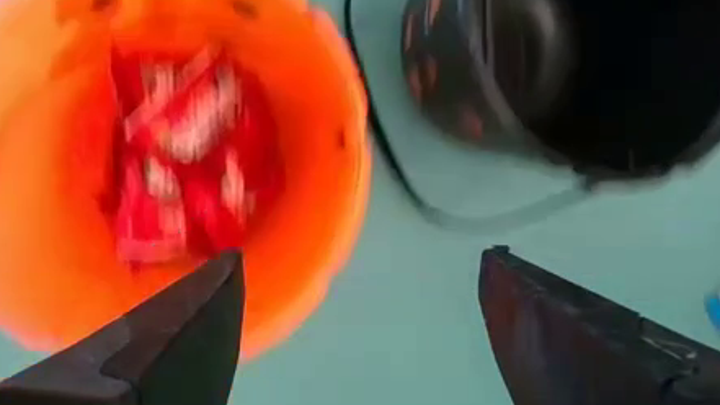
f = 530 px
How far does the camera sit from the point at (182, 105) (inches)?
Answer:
Somewhere near 11.8 in.
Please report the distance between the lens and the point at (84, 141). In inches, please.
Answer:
Looks like 11.7 in.
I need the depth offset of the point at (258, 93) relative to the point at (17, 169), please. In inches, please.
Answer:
Something like 2.7 in.
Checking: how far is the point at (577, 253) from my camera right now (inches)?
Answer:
Looks like 17.3 in.
